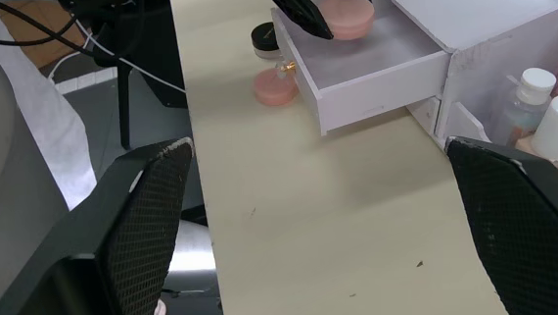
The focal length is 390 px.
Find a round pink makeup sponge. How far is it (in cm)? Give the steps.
Position in the image: (348, 13)
Opposite edges: (324, 16), (374, 16)
Apparent size = 374 - 324 = 50 px
True size ≈ 4.5 cm
Depth = focal length * true size / apparent size = 390 * 4.5 / 50 = 35.1 cm
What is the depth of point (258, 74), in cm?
48.8
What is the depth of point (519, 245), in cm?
7.3
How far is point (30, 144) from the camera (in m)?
0.261
